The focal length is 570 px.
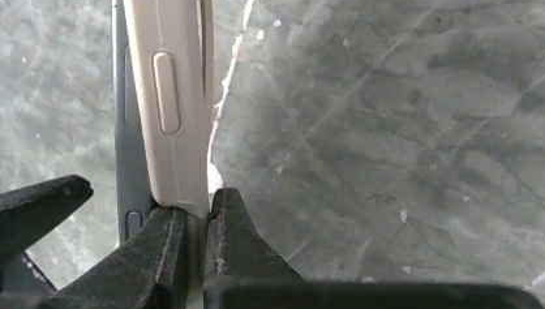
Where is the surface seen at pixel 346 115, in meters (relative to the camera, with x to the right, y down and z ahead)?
(0.024, -0.013, 0.191)

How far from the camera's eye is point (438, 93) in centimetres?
17.1

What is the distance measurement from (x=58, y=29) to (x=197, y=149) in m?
0.213

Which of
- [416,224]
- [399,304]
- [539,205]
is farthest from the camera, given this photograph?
[416,224]

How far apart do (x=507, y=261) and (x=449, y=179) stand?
0.091 feet

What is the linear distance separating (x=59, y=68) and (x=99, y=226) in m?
0.087

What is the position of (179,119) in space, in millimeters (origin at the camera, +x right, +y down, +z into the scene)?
(-18, -7, 106)

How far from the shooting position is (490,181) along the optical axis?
0.545 ft

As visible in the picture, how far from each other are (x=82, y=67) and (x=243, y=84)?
0.353 ft

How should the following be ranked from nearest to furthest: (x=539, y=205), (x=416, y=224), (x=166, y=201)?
(x=166, y=201) → (x=539, y=205) → (x=416, y=224)

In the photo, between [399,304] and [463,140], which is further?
[463,140]

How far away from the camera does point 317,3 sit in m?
0.190

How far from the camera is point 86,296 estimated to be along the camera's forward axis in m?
0.075

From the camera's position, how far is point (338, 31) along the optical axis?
188mm

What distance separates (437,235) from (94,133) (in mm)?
178

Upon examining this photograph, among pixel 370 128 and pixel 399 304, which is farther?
pixel 370 128

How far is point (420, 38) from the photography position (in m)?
0.171

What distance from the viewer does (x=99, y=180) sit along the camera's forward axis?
0.934 feet

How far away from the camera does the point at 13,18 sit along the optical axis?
0.314 metres

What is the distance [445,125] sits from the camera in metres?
0.171

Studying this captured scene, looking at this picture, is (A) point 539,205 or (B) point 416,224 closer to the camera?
(A) point 539,205

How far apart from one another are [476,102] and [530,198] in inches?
1.17

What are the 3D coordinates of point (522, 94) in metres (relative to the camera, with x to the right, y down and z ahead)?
(0.067, -0.016, 0.157)
